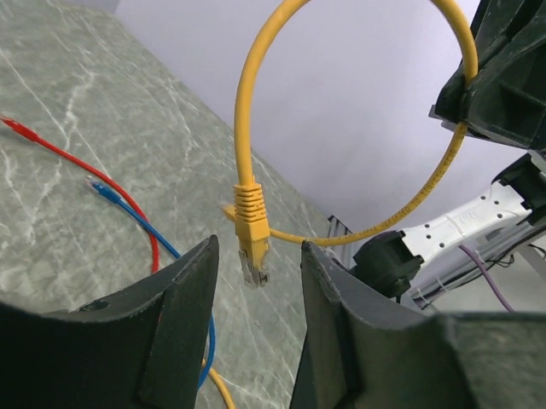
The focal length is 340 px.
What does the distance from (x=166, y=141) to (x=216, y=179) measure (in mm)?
103

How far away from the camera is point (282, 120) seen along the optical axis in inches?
29.93

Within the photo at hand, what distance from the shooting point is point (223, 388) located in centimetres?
31.8

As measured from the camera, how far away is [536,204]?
0.495m

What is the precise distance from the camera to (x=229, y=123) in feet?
2.582

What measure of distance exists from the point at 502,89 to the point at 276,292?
1.247ft

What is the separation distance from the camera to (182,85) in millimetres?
749

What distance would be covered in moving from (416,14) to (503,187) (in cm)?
36.5

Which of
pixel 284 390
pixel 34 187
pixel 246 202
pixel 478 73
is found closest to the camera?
pixel 246 202

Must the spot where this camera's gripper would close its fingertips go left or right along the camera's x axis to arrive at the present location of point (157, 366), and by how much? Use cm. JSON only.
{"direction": "left", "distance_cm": 1.9}

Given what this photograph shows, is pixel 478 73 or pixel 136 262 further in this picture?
pixel 136 262

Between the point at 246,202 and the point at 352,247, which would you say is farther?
the point at 352,247

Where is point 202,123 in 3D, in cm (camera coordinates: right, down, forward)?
(-14.3, -17.1, 68.9)

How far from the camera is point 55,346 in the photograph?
4.4 centimetres

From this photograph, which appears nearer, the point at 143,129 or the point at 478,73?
the point at 478,73

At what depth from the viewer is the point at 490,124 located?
17.5 cm

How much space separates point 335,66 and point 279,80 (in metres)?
0.123

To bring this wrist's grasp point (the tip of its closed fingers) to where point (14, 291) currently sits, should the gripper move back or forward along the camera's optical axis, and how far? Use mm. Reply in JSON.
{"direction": "forward", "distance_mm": 109}

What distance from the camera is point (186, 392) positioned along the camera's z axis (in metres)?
0.096

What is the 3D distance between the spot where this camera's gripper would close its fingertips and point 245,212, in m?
0.022

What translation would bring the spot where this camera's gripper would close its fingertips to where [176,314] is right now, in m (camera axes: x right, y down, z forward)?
(-0.018, 0.010, -0.065)

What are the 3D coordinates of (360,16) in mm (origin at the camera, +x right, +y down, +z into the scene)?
(174, -373, 649)

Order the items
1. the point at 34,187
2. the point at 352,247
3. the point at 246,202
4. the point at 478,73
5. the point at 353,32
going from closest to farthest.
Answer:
the point at 246,202 < the point at 478,73 < the point at 34,187 < the point at 353,32 < the point at 352,247

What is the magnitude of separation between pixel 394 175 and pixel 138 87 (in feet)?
1.838

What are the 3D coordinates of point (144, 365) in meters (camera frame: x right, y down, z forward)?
(-0.025, 0.031, 0.065)

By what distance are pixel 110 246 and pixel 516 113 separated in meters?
0.359

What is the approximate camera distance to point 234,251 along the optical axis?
0.479m
